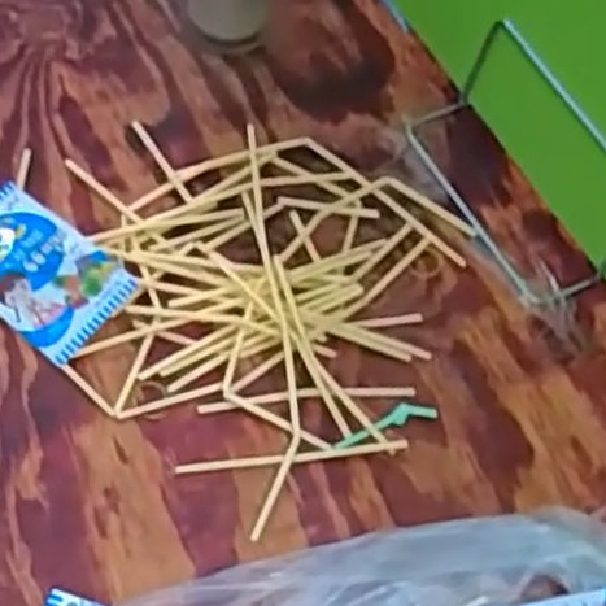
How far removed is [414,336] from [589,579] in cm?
16.4

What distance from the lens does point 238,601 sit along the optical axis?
48.3 centimetres

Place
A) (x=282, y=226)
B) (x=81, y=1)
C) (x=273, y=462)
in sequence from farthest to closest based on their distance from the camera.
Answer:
(x=81, y=1)
(x=282, y=226)
(x=273, y=462)

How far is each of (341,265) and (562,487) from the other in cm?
17.4

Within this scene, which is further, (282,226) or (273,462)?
(282,226)

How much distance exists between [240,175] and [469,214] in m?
0.144

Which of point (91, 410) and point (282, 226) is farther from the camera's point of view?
point (282, 226)

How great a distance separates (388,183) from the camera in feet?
2.075

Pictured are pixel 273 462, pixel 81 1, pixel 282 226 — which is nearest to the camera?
pixel 273 462

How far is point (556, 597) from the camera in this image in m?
0.510

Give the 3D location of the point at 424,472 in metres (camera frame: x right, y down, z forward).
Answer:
(0.066, 0.094, 0.549)

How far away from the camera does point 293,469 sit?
533 mm

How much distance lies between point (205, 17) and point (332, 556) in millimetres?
372

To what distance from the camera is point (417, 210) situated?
24.95 inches

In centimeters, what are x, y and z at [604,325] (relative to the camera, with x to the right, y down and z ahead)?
(17.3, 1.6, 61.8)

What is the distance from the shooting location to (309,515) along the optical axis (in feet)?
1.719

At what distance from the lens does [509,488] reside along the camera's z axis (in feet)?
1.805

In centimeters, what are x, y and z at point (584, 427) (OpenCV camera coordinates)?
(15.6, 7.2, 58.3)

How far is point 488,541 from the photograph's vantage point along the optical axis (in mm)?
509

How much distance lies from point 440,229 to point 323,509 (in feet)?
0.651

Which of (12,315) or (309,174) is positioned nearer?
(12,315)

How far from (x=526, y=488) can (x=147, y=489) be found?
8.10 inches

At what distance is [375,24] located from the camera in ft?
2.343
